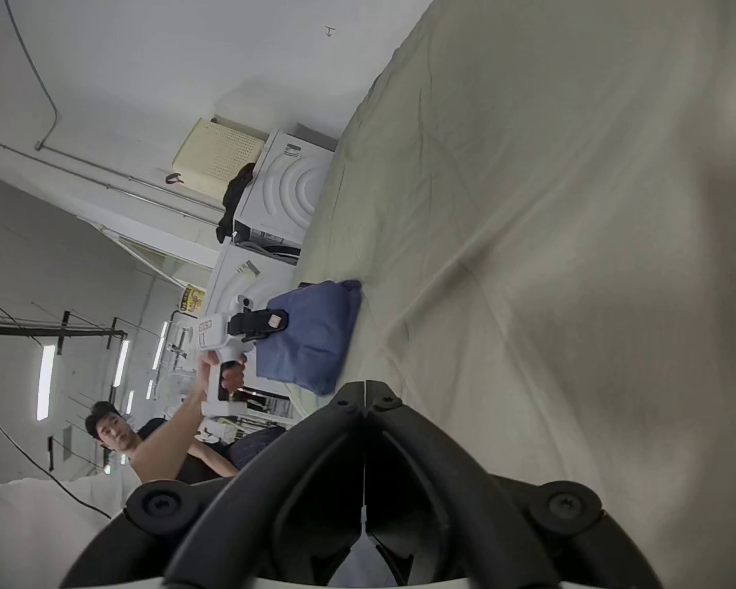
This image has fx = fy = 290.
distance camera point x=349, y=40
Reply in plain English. The scene depth at point x=349, y=40 is 85.2 centimetres.
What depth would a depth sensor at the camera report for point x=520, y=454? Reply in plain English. In this image, the depth of point x=520, y=454 is roughly 12.1 centimetres.
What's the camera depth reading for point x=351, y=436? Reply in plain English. The image puts point x=351, y=436 at a depth of 8.5 centimetres.
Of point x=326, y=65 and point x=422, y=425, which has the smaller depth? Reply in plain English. Between point x=326, y=65 and point x=422, y=425, the lens is nearest to point x=422, y=425.
